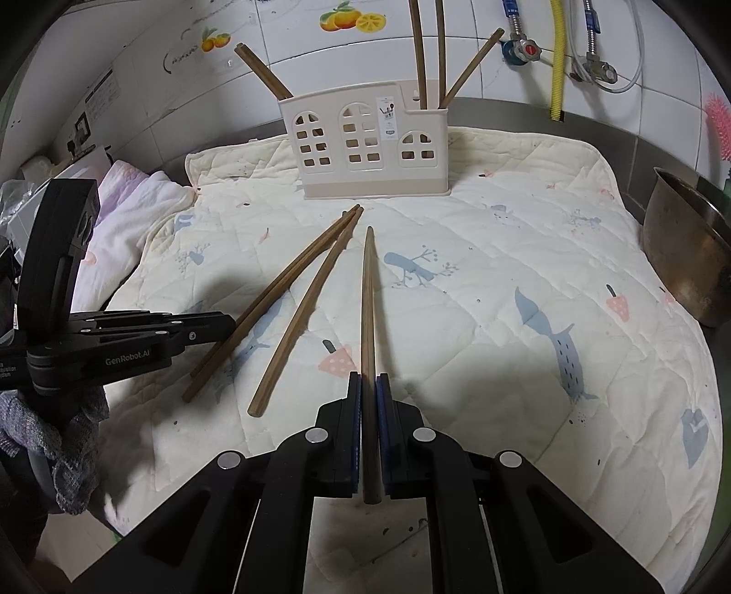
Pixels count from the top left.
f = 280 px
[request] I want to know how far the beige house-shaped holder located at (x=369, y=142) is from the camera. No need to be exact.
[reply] 276 mm
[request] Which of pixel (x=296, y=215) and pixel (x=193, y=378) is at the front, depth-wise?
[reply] pixel (x=193, y=378)
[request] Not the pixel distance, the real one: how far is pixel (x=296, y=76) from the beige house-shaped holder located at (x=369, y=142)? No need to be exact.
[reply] 232 mm
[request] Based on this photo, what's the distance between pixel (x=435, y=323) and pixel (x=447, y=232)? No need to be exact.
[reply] 114 mm
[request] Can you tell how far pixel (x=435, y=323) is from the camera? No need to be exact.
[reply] 178 mm
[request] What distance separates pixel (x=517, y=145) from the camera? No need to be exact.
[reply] 324 mm
